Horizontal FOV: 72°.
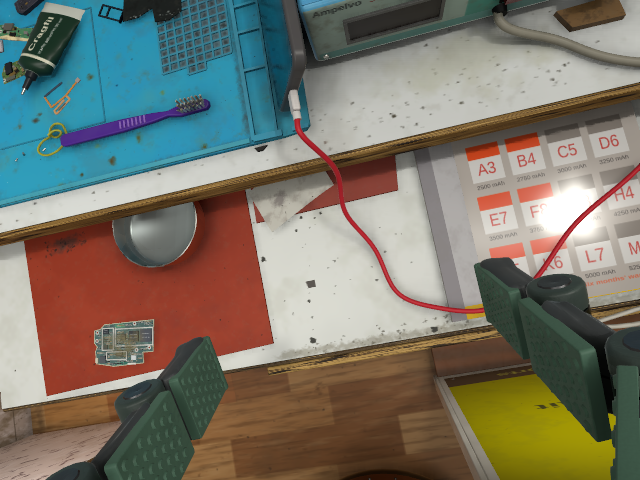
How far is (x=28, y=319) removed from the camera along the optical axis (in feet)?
1.62

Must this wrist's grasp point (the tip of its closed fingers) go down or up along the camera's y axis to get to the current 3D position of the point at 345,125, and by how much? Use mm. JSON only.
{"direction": "up", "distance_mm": 137}

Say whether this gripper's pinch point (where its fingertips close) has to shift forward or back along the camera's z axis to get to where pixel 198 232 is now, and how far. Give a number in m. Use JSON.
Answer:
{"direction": "forward", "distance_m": 0.284}

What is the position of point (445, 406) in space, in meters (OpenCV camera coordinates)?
(0.241, 0.320, 0.850)

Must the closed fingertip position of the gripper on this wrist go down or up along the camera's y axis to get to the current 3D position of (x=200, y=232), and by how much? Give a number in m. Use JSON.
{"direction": "up", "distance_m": 0.046}

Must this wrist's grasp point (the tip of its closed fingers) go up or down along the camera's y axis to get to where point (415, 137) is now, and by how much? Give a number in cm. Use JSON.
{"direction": "up", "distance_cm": 12.4}

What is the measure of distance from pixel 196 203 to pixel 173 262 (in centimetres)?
6.4

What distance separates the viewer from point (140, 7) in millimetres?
420

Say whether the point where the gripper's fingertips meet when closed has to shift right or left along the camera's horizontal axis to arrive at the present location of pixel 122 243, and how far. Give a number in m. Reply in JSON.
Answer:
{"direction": "left", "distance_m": 0.215}

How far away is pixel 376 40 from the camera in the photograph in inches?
14.39

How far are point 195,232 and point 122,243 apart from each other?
8.4 centimetres

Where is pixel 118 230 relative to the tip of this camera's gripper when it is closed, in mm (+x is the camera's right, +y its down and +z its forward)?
(-219, -48, 295)

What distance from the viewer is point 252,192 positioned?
18.32 inches

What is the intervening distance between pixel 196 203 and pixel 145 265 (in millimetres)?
80

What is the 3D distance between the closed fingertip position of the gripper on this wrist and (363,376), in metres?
1.00

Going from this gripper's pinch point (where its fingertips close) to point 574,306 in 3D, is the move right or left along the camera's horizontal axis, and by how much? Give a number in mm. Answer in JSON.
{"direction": "right", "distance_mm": 59}

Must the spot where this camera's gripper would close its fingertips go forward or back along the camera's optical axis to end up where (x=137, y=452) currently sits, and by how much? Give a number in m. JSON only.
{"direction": "back", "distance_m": 0.047}

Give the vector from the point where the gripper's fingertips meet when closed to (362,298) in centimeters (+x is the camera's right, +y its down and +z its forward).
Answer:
(3.2, 2.0, 27.2)

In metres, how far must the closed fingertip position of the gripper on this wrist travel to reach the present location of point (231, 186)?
0.26

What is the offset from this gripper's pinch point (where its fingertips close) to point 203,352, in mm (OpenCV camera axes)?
(-55, 6, 6)
